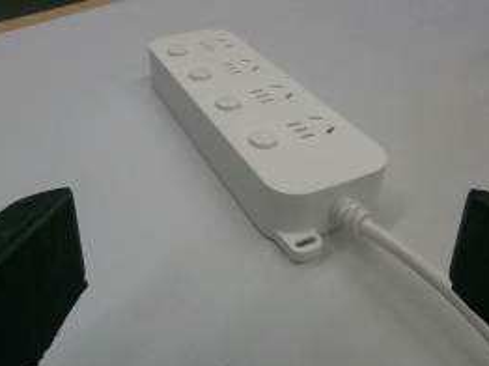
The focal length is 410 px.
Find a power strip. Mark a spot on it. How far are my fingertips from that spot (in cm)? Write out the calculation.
Where the fingertips would meet: at (273, 247), depth: about 11.2 cm
Power strip: at (293, 159), depth: about 19.4 cm
Ahead = object depth - fingertip depth = 19.4 - 11.2 = 8.2 cm
Right of the fingertips: about 1.8 cm
Down from the fingertips: about -3.7 cm
Straight-line distance = sqrt(ahead^2 + right^2 + down^2) = sqrt(8.2^2 + 1.8^2 + (-3.7)^2) = 9.2 cm
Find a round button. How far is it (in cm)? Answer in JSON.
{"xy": [262, 139], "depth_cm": 20.3}
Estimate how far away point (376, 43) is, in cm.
38.3
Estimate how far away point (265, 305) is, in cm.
17.0
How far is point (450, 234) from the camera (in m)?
0.199
